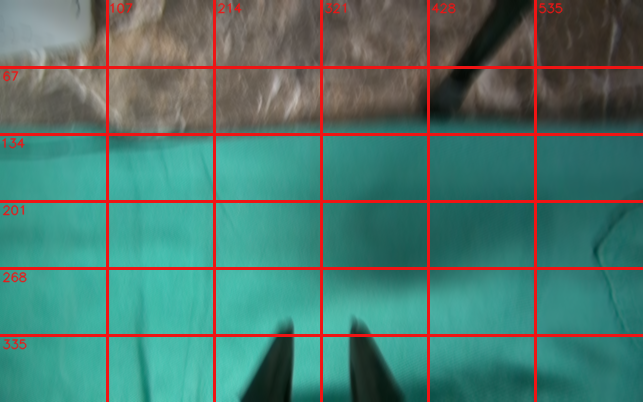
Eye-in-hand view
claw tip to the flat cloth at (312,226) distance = 0.07 m
